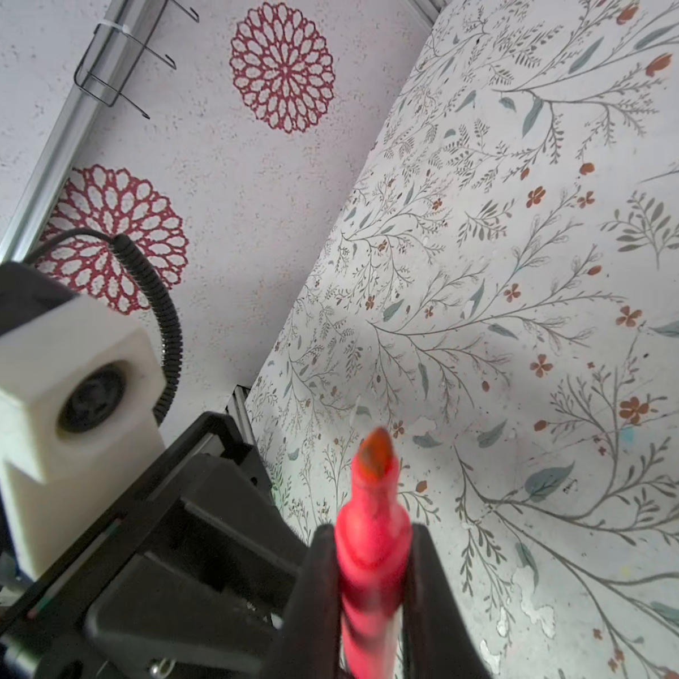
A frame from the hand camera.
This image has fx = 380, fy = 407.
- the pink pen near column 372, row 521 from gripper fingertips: 0.035 meters
